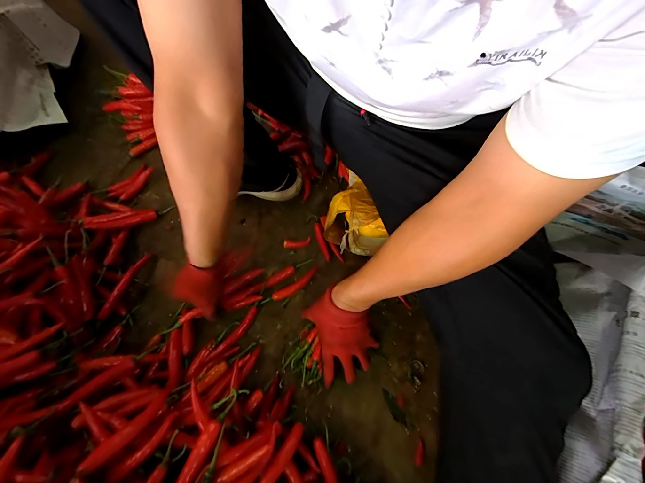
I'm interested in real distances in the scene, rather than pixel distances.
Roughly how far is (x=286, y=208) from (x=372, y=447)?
1.547 ft

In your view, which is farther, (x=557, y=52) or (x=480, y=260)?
(x=480, y=260)

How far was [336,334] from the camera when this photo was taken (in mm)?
434

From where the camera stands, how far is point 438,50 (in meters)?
0.21

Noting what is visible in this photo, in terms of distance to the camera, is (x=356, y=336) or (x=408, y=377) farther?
(x=408, y=377)

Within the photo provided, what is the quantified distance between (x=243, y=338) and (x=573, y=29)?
557mm

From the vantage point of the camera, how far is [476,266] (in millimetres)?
287

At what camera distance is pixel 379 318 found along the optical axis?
56.0 cm

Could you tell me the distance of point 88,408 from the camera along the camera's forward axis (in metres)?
0.40

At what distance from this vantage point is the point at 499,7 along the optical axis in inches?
6.68

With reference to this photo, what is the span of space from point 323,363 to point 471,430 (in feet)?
0.69

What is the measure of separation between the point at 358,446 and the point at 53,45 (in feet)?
3.91

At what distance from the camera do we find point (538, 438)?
294 mm

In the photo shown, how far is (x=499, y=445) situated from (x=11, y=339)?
26.21 inches

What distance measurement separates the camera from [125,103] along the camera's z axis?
70.3 cm

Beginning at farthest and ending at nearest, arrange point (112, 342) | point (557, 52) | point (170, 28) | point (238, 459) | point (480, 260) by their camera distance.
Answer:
point (112, 342), point (238, 459), point (480, 260), point (170, 28), point (557, 52)

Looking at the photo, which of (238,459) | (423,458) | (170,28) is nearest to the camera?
(170,28)

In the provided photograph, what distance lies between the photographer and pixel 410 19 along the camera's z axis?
0.19 meters

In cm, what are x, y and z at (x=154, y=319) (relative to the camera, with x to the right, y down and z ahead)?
(-32.1, 14.9, 53.5)

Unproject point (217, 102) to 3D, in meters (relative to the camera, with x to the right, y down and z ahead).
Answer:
(-0.108, -0.143, 0.288)

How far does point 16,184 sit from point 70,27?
19.68 inches

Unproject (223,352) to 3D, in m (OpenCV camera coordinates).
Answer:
(-0.179, 0.200, 0.506)

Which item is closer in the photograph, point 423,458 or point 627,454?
point 627,454
